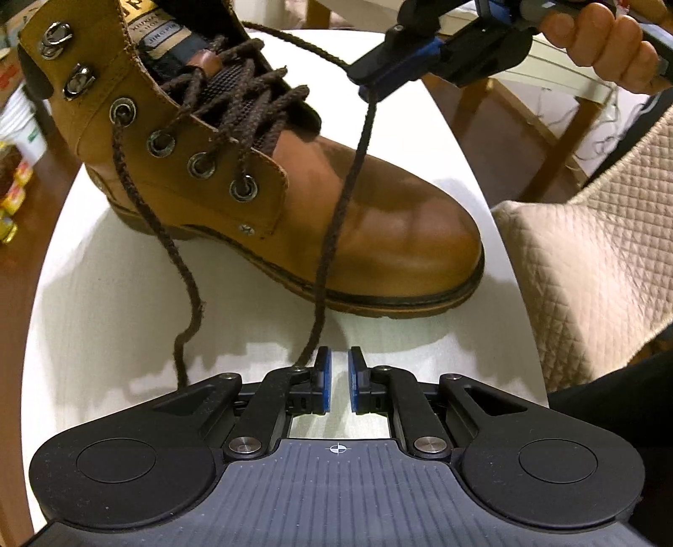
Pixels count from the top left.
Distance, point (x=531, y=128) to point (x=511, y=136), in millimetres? 302 mm
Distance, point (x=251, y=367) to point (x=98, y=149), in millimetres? 151 mm
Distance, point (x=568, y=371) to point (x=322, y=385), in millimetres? 639 mm
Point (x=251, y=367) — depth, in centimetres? 18.4 cm
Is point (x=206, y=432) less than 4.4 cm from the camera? No
